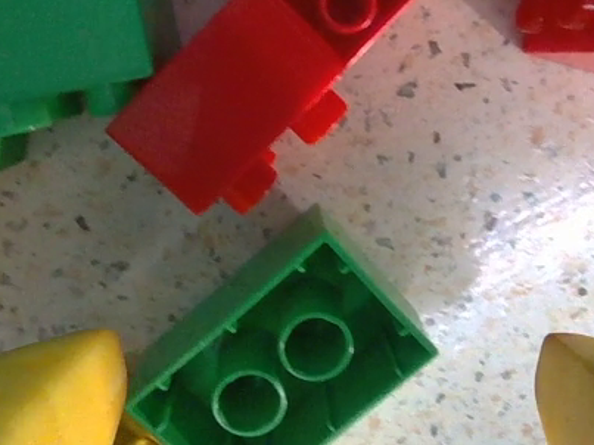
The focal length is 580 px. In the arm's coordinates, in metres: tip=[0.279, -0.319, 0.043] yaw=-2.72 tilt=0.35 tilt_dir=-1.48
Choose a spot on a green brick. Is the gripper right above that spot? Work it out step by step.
Green brick: pixel (285, 380)
Where the gripper would land: (323, 337)
Offset right in the picture ≈ -0.007 m
Offset up in the picture ≈ -0.010 m
Picture right, in the arm's axes = (cos(yaw), sin(yaw)) = (cos(-2.72), sin(-2.72)) = (-0.912, -0.409)
Picture up, in the arm's axes = (-sin(yaw), cos(yaw)) = (0.409, -0.912)
Move = offset right × picture right + offset up × picture up = -0.007 × (-0.912, -0.409) + (-0.010) × (0.409, -0.912) = (0.002, 0.012) m
New position = tip + move = (0.279, -0.319) + (0.002, 0.012) = (0.281, -0.307) m
Length of the move = √(0.002² + 0.012²) = 0.012 m
Lined up (within 0.02 m)? 0.012 < 0.02, so yes
